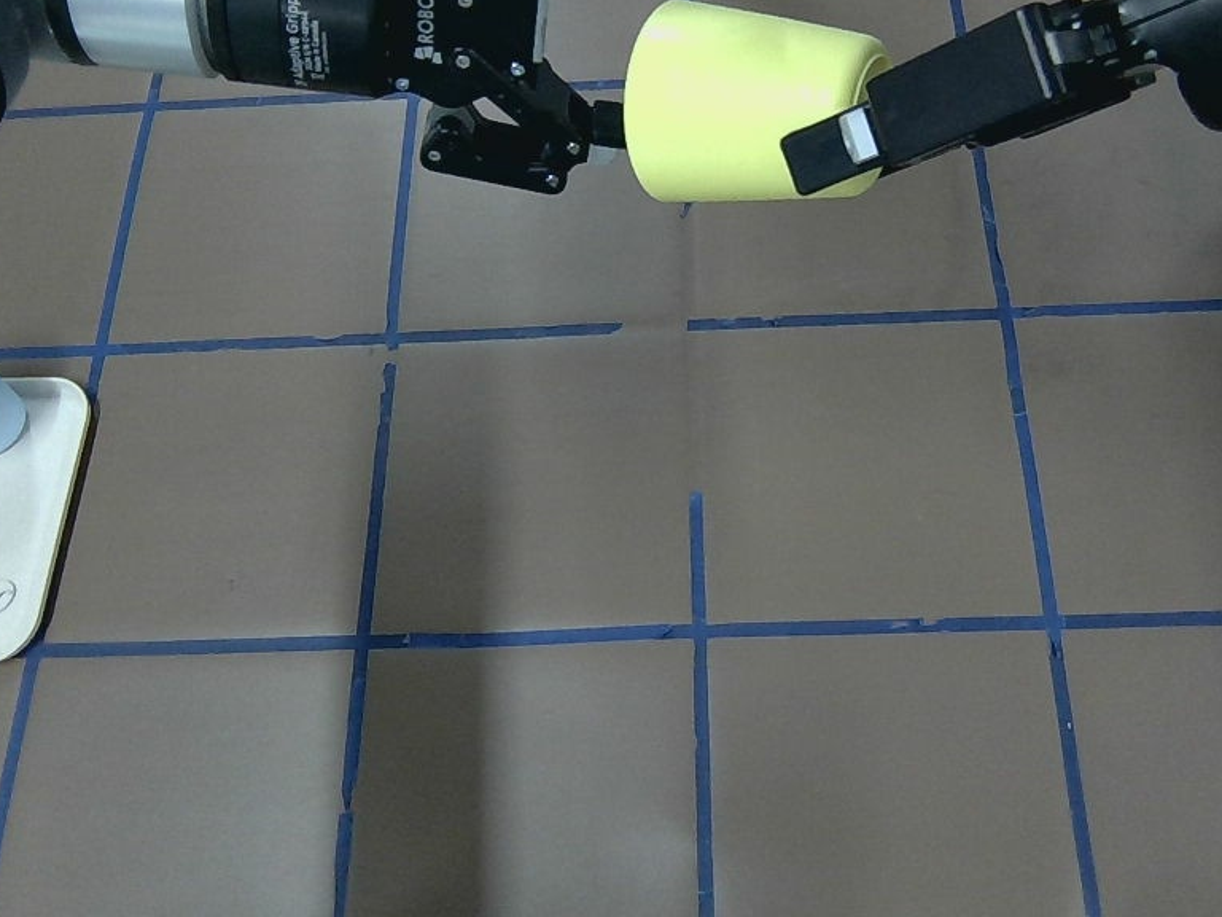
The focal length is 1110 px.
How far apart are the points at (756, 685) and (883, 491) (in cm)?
16.9
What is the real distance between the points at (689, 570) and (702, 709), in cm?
9.5
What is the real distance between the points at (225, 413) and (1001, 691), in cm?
61.4
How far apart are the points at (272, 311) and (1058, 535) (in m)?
0.637
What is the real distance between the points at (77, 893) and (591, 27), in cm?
77.7
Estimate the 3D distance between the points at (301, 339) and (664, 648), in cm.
38.5
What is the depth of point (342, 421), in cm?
86.8
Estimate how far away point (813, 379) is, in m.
0.861
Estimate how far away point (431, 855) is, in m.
0.738
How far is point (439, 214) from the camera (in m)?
0.942
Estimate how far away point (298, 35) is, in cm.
37.3
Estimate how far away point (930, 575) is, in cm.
79.4
